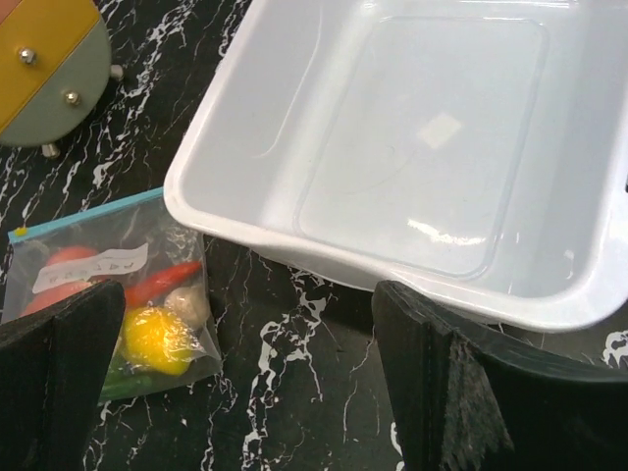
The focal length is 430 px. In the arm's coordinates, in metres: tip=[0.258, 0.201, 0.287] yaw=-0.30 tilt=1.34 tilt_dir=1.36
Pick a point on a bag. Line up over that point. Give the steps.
Bag: at (121, 242)
Going straight down, the gripper lands at: (366, 379)
Gap right in the picture ≈ -0.250 m
Gap up in the picture ≈ 0.158 m
Picture right, in the arm's axes = (cos(yaw), sin(yaw)) = (cos(-0.30), sin(-0.30)) = (0.955, -0.296)
Picture up, in the arm's axes = (-sin(yaw), cos(yaw)) = (0.296, 0.955)
Move = gap right × picture right + gap up × picture up = -0.250 × (0.955, -0.296) + 0.158 × (0.296, 0.955) = (-0.192, 0.225) m
Target = tip + move = (0.258, 0.201) + (-0.192, 0.225) = (0.066, 0.426) m
Distance to move = √((-0.192)² + 0.225²) = 0.296 m
Already lined up (within 0.02 m)? 0.296 ≥ 0.02, so no
